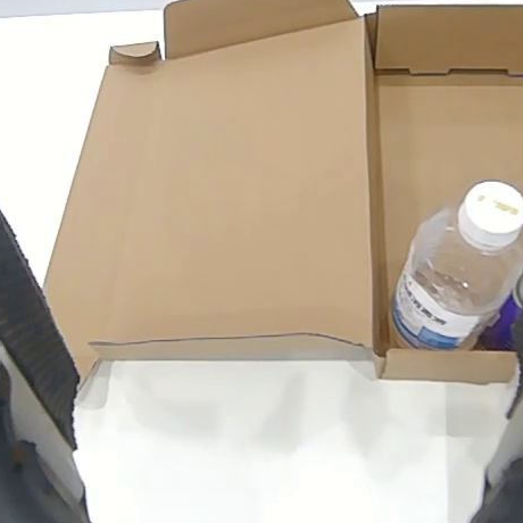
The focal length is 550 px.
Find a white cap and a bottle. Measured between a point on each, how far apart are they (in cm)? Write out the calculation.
White cap: pixel (495, 208), depth ≈ 26.3 cm
Bottle: pixel (464, 263), depth ≈ 28.8 cm
Gap in the image plane ≈ 2.9 cm
Depth gap = 28.8 − 26.3 = 2.5 cm
Total distance = √(gap in the image plane² + depth gap²) = √(2.9² + 2.5²) = 3.8 cm
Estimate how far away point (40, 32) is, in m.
0.601
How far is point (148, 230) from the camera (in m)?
0.454
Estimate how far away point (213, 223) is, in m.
0.437
